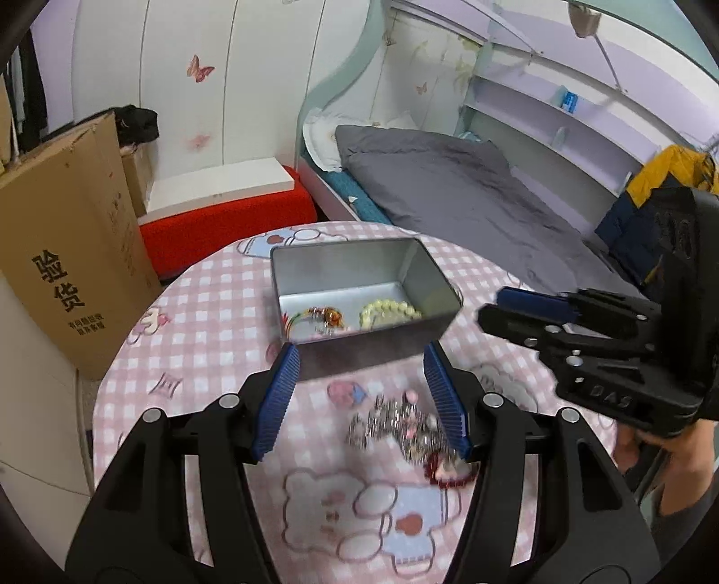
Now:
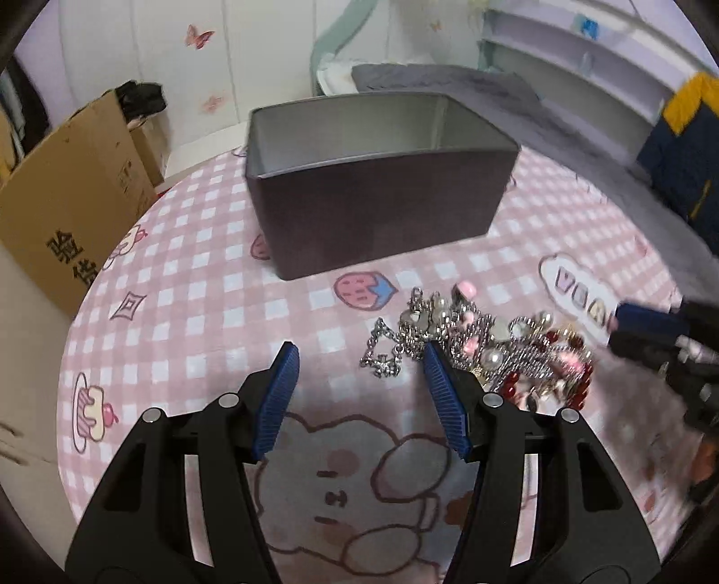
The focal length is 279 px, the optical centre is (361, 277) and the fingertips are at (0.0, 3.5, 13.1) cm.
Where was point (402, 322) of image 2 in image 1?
[370, 416]
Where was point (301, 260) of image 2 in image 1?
[304, 369]
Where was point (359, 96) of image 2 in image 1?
[350, 242]
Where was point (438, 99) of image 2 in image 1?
[412, 243]
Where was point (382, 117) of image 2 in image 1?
[367, 257]
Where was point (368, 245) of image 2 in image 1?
[350, 362]
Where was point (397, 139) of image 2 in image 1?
[376, 272]
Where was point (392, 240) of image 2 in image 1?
[366, 359]
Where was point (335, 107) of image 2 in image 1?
[333, 251]
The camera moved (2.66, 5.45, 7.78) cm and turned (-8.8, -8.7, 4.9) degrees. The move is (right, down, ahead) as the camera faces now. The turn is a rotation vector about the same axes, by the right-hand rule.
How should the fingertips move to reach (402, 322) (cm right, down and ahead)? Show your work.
Match in image 1: (370, 416)
Lens distortion: too large to triangulate
Estimated depth ≈ 13.5 cm
Right of the camera = (x − centre x) × depth ÷ focal length = (402 − 361) × 13.5 ÷ 279 = 2.0 cm
Down from the camera = (y − centre y) × depth ÷ focal length = (322 − 277) × 13.5 ÷ 279 = 2.2 cm
From the fingertips = (right, down, depth) − fingertips = (2.0, 2.2, 13.5) − (0.0, 3.5, 13.1) = (2.0, -1.3, 0.4) cm
If I closed now, would that point be between the fingertips? maybe
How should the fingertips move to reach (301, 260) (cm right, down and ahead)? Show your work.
Match in image 1: (304, 369)
Lens distortion: too large to triangulate
Estimated depth ≈ 14.1 cm
Right of the camera = (x − centre x) × depth ÷ focal length = (301 − 361) × 14.1 ÷ 279 = -3.0 cm
Down from the camera = (y − centre y) × depth ÷ focal length = (260 − 277) × 14.1 ÷ 279 = -0.9 cm
From the fingertips = (right, down, depth) − fingertips = (-3.0, -0.9, 14.1) − (0.0, 3.5, 13.1) = (-3.0, -4.4, 1.0) cm
If I closed now, would that point be between the fingertips? no
